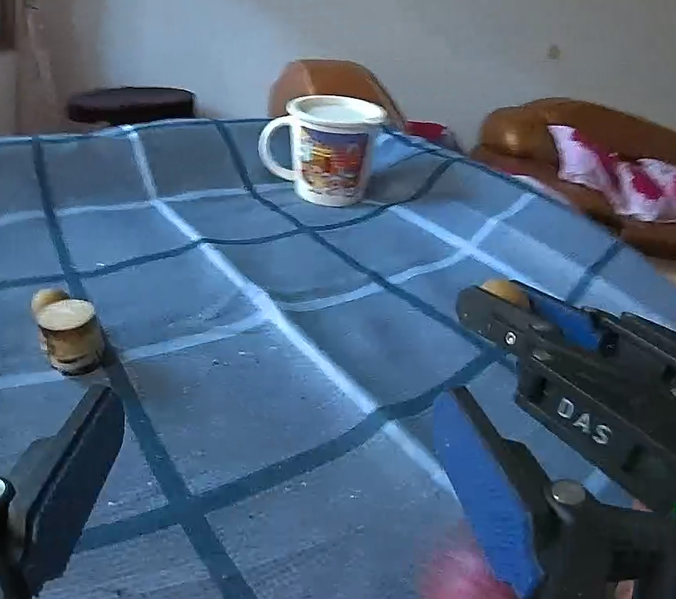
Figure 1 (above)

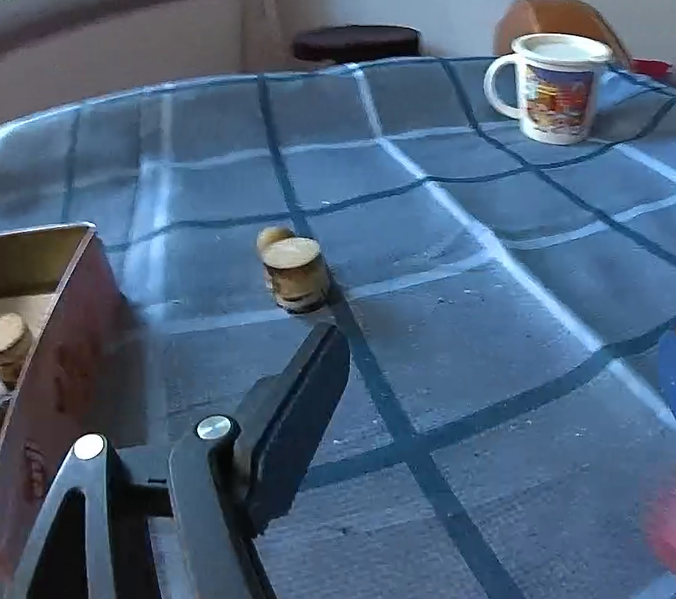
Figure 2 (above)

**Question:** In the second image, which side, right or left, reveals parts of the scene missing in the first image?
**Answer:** left

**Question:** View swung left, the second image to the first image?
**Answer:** no

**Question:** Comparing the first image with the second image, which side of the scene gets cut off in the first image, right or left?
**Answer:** left

